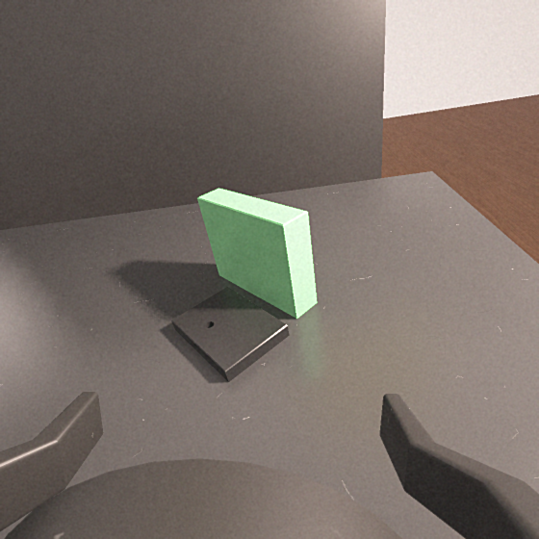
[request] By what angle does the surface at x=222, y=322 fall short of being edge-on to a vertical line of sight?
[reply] 90 deg
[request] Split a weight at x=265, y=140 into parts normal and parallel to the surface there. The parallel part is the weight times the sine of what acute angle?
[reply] 90 deg
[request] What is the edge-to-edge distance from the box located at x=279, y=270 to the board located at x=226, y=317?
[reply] 0.5 in
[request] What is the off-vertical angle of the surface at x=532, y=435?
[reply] 90 deg
